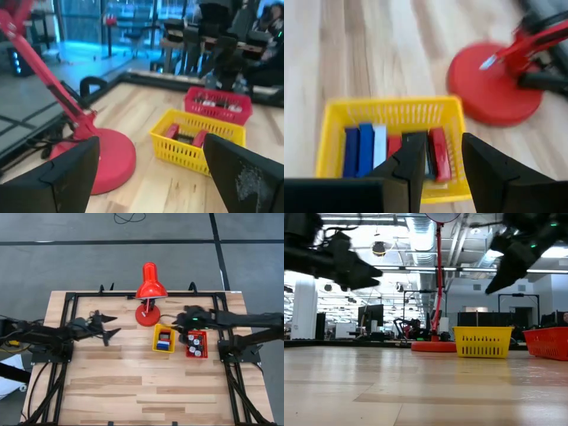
- hand-frame displacement to the trays at (177, 152) (inches; positive means right and down and forward): [2.3, 4.9, 7.2]
